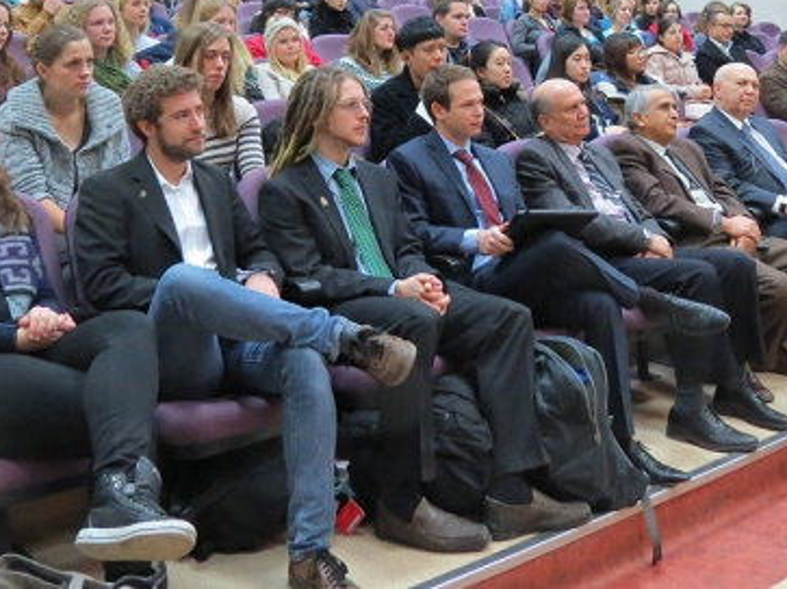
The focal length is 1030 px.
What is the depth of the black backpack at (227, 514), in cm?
186.4
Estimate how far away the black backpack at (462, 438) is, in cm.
192.9
